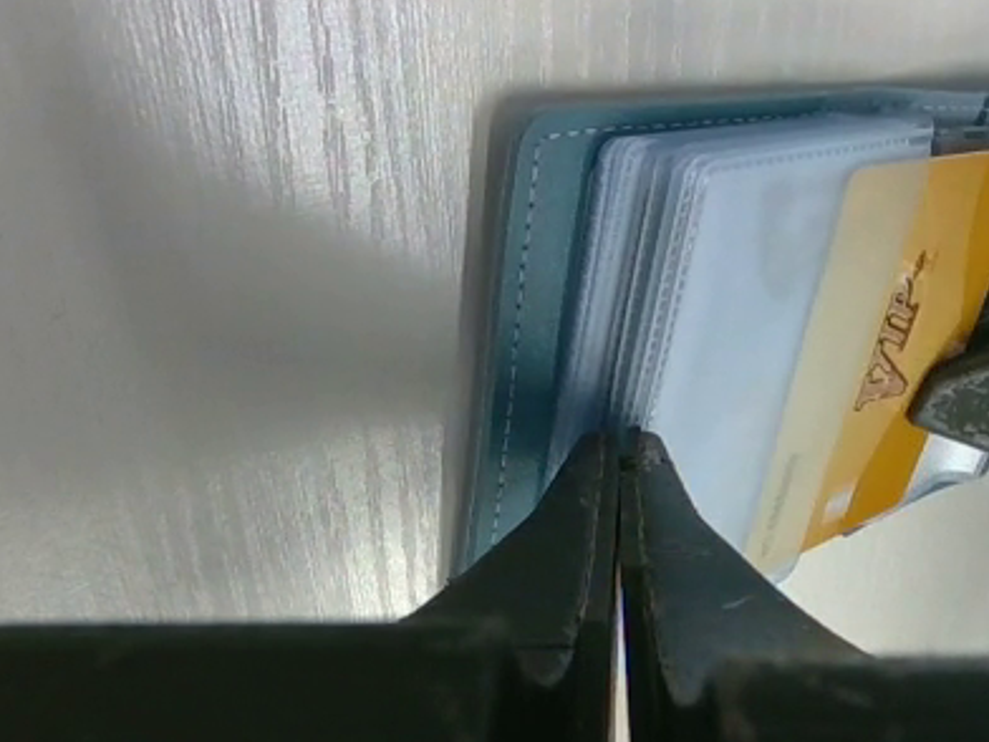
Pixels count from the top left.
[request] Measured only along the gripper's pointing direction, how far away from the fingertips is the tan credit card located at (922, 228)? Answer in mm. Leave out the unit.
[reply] 41
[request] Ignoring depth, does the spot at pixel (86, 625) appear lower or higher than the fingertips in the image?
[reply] lower
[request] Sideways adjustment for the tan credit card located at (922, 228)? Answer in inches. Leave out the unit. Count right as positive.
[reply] 2
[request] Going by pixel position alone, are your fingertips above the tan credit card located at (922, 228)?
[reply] no
